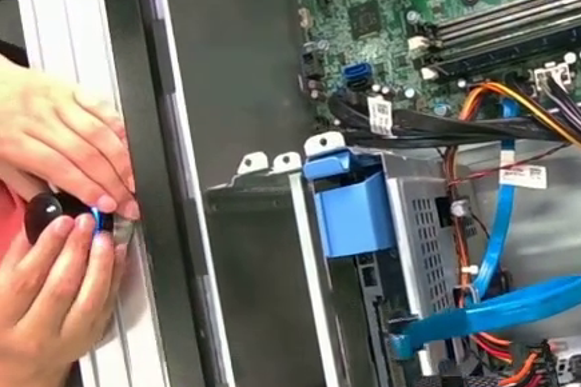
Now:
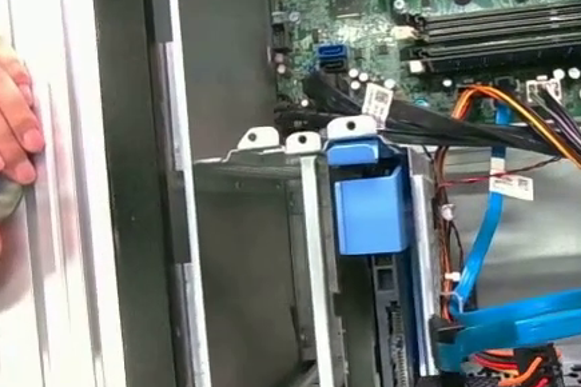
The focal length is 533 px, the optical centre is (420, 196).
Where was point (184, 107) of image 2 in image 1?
[189, 145]
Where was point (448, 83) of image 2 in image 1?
[462, 84]
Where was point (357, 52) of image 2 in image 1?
[379, 68]
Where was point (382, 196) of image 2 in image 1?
[355, 201]
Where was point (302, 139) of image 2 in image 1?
[286, 159]
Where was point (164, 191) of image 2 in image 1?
[181, 217]
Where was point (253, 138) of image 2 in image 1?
[248, 163]
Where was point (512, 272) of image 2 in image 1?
[553, 261]
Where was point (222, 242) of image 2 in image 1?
[259, 255]
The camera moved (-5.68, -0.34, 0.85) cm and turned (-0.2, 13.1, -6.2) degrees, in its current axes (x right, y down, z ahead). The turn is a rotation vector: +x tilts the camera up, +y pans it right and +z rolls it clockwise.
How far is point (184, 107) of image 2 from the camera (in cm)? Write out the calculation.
Match in image 1: (189, 145)
Lens distortion: small
Corrected for the turn = (189, 145) rotated by (0.2, -13.1, 6.2) degrees = (34, 100)
Parallax in x = 34 - 184 = -150 px
Pixels from centre = 34 - 420 = -386 px
Depth = (focal length · move right - pixels from centre · move ahead) / parallax = (533 · (-5.68) - (-386) · 0.85) / (-150) = (-3027.44 - (-328.1)) / (-150) = -2699.34 / (-150) = 18.0 cm
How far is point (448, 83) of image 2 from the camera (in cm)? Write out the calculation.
Match in image 1: (462, 84)
Lens distortion: small
Corrected for the turn = (462, 84) rotated by (0.2, -13.1, 6.2) degrees = (352, 80)
Parallax in x = 352 - 448 = -96 px
Pixels from centre = 352 - 420 = -68 px
Depth = (focal length · move right - pixels from centre · move ahead) / parallax = (533 · (-5.68) - (-68) · 0.85) / (-96) = (-3027.44 - (-57.8)) / (-96) = -2969.64 / (-96) = 30.9 cm
